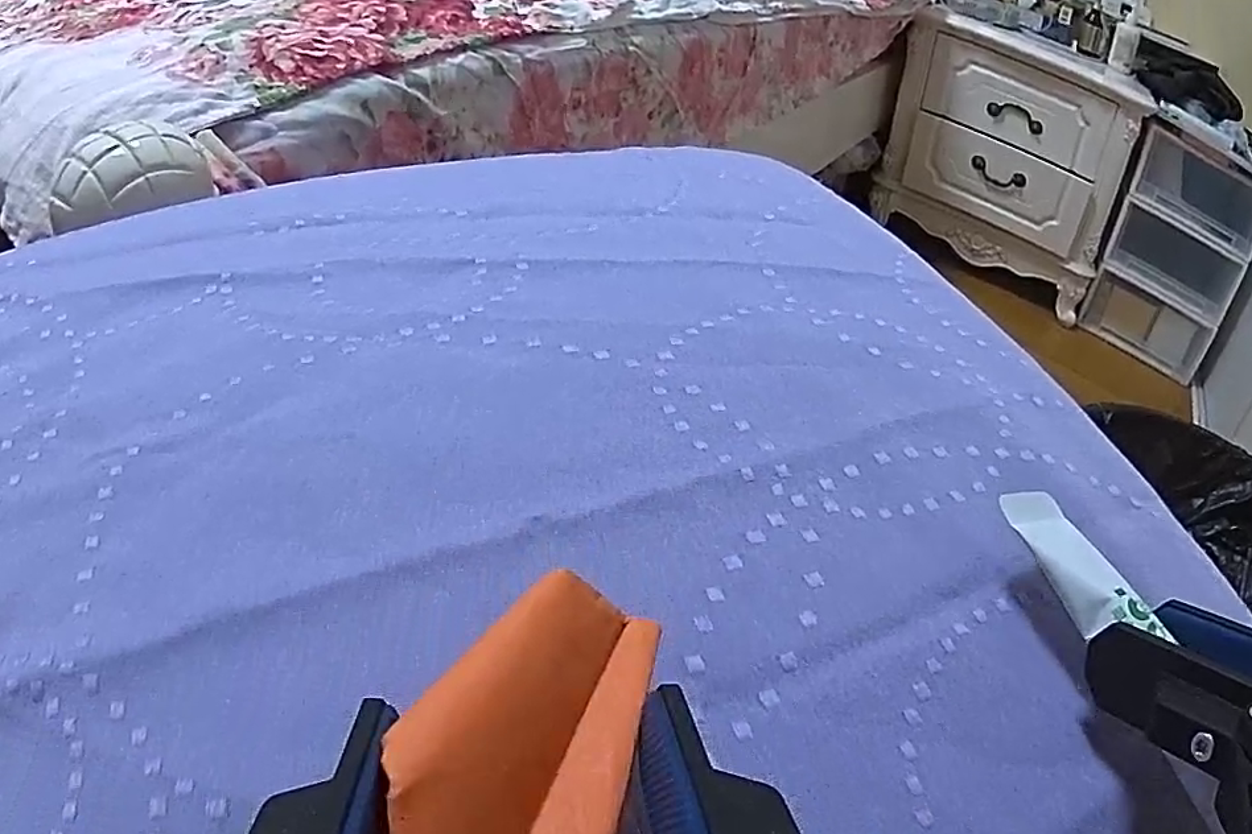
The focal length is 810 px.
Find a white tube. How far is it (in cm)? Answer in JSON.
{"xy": [1083, 577], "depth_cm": 13.8}
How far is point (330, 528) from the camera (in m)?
0.174
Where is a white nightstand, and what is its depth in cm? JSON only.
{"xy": [1009, 141], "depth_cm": 129.1}
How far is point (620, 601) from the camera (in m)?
0.162
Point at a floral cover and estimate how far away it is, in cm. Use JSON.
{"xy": [452, 11], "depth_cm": 55.3}
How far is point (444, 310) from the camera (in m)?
0.233
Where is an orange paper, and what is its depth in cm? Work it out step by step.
Location: (510, 762)
Endpoints: (402, 716), (630, 763)
Size in the image = √((630 − 402)² + (763 − 716)²) = 233 px
Physical size ≈ 3.3 cm
Depth = focal length × physical size / size in the image = 810 × 3.3 / 233 = 11.5 cm
